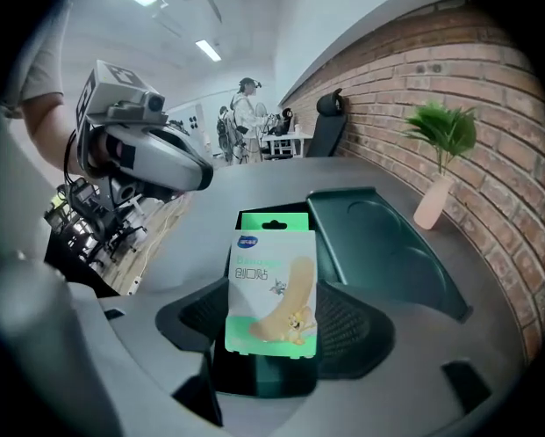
Q1. Which is closer: the point at [186, 243], the point at [214, 131]?
A1. point at [186, 243]

Q2. what's the gap in depth from the point at [388, 278] to the point at [262, 188]
Measure in centimeters. Just the number.
A2. 32.9

Q3. Point to the green bandage box, then give the depth in centimeters. (Use NOT_FOUND if it's out of view.)
A3. [272, 296], 8.6 cm

Q4. How far does the dark green open box at [372, 242] lie from the point of view of this shot, in centimeters? Just the number. (Use NOT_FOUND if it's out of view.)
A4. 13.5

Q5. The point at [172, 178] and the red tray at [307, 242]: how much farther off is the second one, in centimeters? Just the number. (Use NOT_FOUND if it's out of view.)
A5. NOT_FOUND

